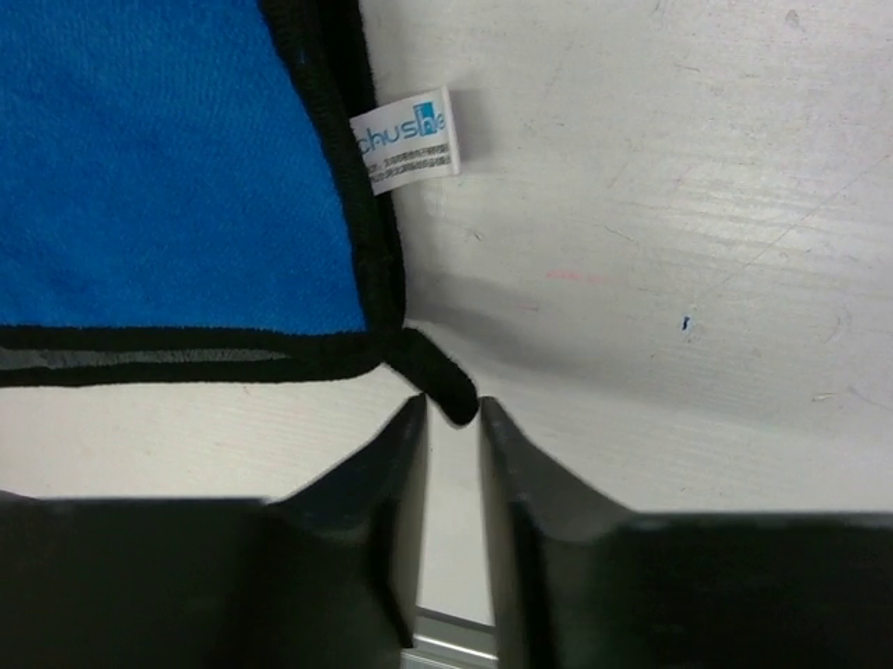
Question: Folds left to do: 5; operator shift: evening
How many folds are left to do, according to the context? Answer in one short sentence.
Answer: There are 5 folds left to do.

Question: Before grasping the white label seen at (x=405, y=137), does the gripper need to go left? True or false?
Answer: true

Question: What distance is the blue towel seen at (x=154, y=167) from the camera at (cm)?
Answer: 15.3cm

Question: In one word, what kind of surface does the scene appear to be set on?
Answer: Table

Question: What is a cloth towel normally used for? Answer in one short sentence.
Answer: It is normally used for drying or wiping things.

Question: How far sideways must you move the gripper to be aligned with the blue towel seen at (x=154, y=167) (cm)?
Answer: left by 8.4cm

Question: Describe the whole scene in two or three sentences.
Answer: A blue cloth with black edging lies on a scuffed, pale surface, with a small white tag sticking out from its side. A black loop extends from its corner towards two dark, blurry gripper fingers at the bottom of the view.

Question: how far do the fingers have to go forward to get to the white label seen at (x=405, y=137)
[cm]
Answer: 4.6cm

